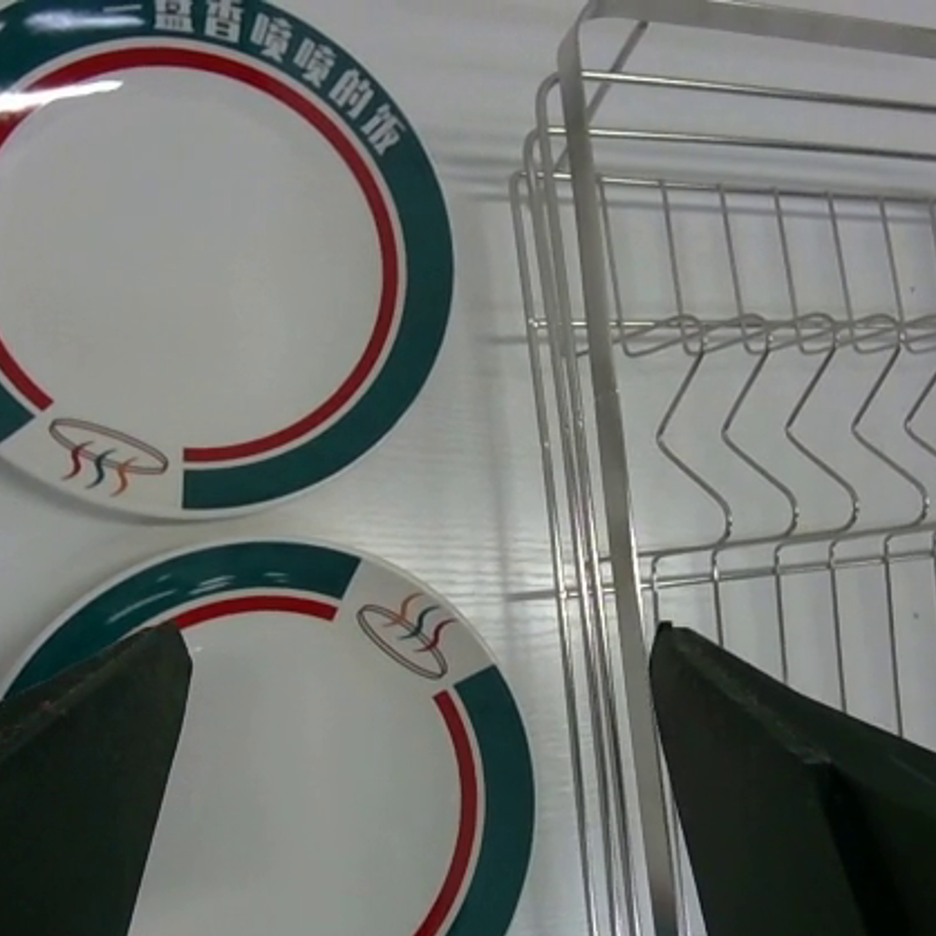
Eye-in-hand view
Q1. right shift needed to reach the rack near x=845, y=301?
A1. Yes

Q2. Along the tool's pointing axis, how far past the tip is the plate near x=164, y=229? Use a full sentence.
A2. The plate near x=164, y=229 lies ahead of the gripper tips, along the gripper axis, by 217 millimeters.

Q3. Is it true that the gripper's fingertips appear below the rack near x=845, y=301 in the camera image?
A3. Yes.

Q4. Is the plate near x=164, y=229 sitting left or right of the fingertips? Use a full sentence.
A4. In this image, the plate near x=164, y=229 sits on the gripper's left.

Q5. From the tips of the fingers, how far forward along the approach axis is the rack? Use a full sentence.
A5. Looking down the gripper's axis, the fingertips are behind the rack by 281 millimeters.

